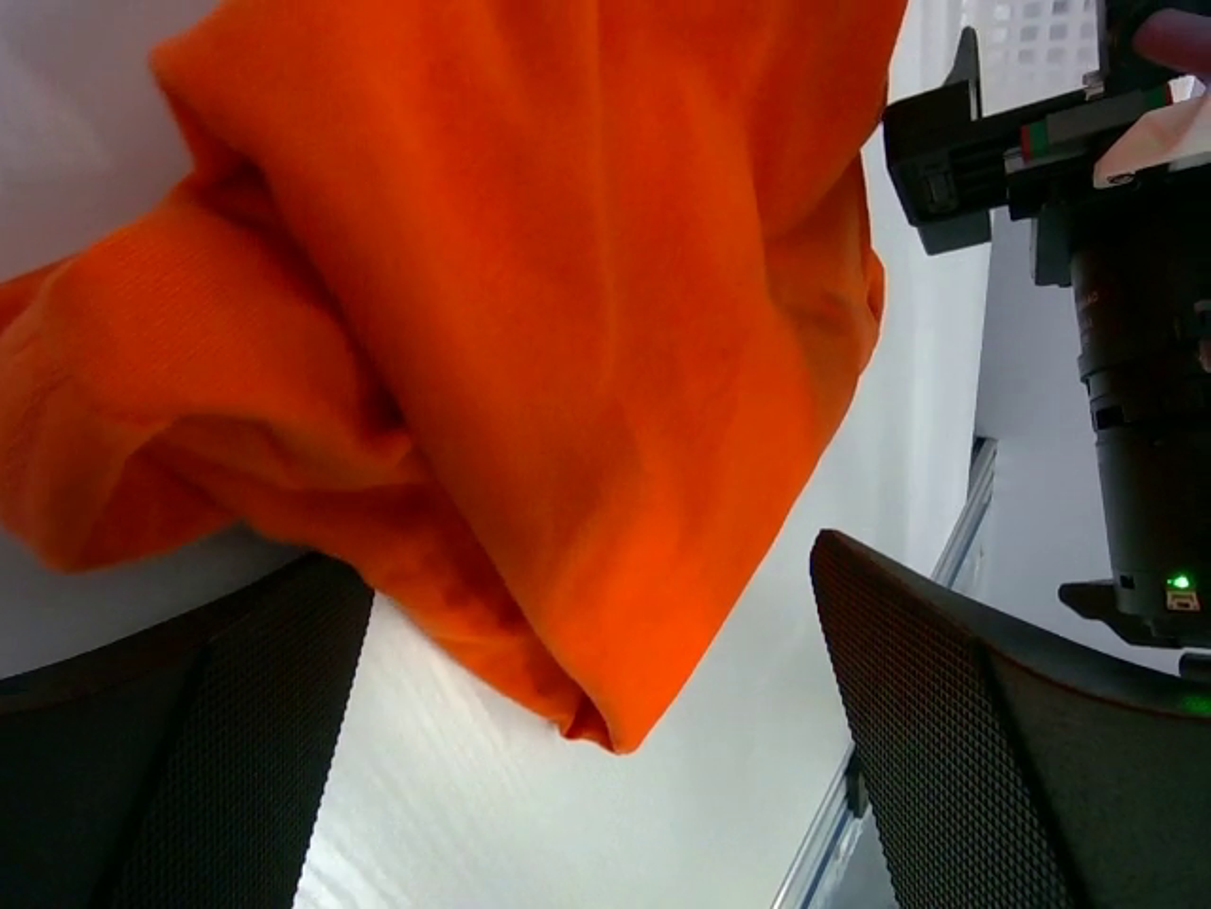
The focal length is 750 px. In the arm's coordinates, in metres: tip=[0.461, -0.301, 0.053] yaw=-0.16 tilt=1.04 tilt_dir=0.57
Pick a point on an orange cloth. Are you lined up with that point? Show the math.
Orange cloth: at (494, 313)
Spot straight below the gripper: (569, 543)
Error right in the picture ≈ -0.023 m
Error up in the picture ≈ 0.048 m
Picture right, in the arm's axes = (cos(yaw), sin(yaw)) = (cos(-0.16), sin(-0.16)) = (0.987, -0.159)
Picture up, in the arm's axes = (-sin(yaw), cos(yaw)) = (0.159, 0.987)
Move = error right · picture right + error up · picture up = -0.023 · (0.987, -0.159) + 0.048 · (0.159, 0.987) = (-0.015, 0.051) m
New position = tip + move = (0.461, -0.301) + (-0.015, 0.051) = (0.446, -0.250) m
Length of the move = √((-0.015)² + 0.051²) = 0.053 m
Lined up (within 0.02 m)? 0.053 ≥ 0.02, so no
